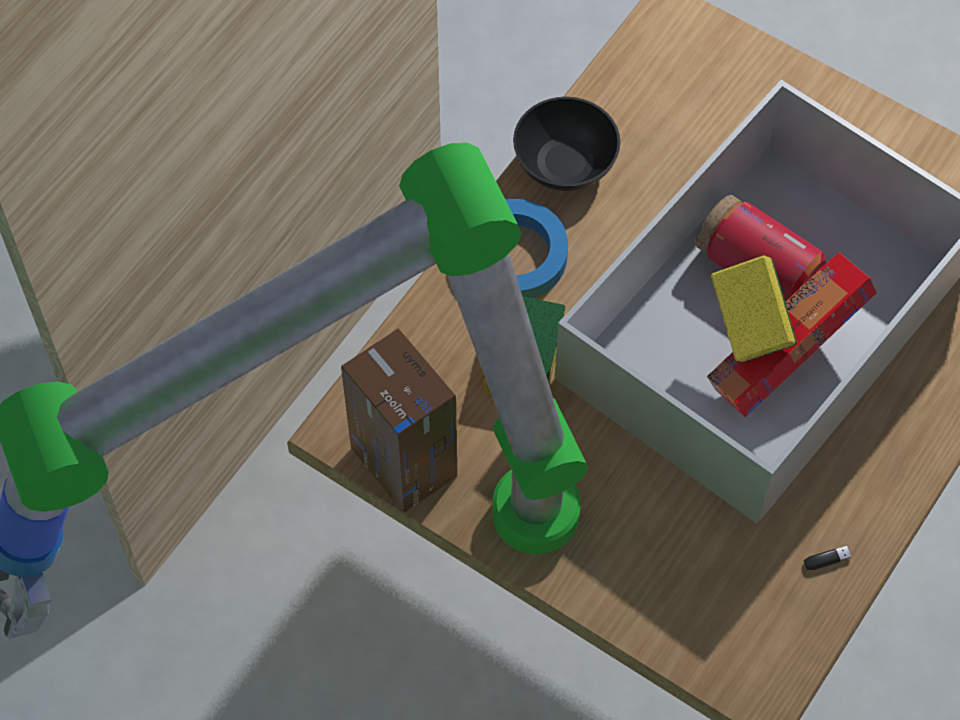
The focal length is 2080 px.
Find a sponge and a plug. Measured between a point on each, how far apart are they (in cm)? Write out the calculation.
Sponge: at (753, 309), depth ~ 208.4 cm
Plug: at (827, 558), depth ~ 206.3 cm
Offset in the image plane ~ 25.7 cm
Depth offset = 208.4 - 206.3 = 2.1 cm
Total distance = sqrt(offset in the image plane**2 + depth offset**2) = sqrt(25.7**2 + 2.1**2) = 25.8 cm
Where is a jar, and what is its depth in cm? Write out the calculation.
Location: (756, 238)
Edge pixels: (707, 216), (805, 281)
Size in the image = sqrt((805 - 707)**2 + (281 - 216)**2) = 118 px
Real size ~ 12.5 cm
Distance from the camera = focal length * real size / size in the image = 2080 * 12.5 / 118 = 220.3 cm
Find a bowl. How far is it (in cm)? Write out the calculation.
Location: (566, 143)
Edge pixels: (531, 107), (601, 177)
Size in the image = sqrt((601 - 531)**2 + (177 - 107)**2) = 99 px
Real size ~ 11.0 cm
Distance from the camera = focal length * real size / size in the image = 2080 * 11.0 / 99 = 231.1 cm
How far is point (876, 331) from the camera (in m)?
2.190
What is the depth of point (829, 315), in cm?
209.8
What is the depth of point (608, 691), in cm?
288.3
